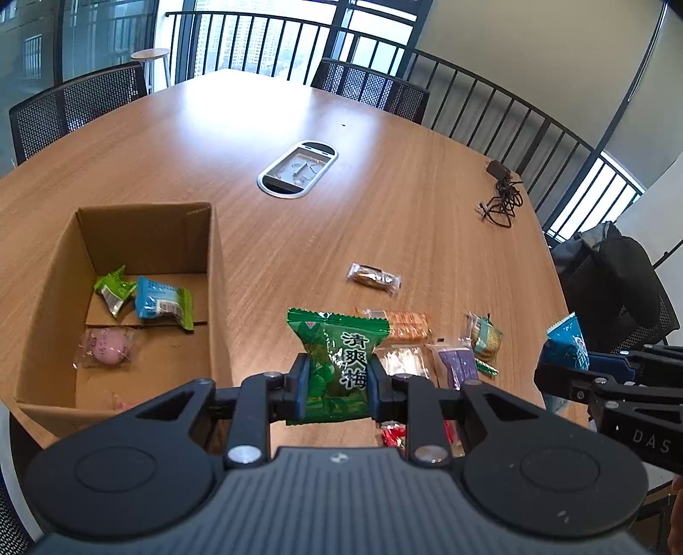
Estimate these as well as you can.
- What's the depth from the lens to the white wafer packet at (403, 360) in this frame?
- ~12.8 inches
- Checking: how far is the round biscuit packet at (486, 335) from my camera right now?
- ~15.1 inches
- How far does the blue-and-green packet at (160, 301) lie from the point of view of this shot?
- ~10.7 inches
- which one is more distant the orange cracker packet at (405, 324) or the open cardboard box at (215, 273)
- the orange cracker packet
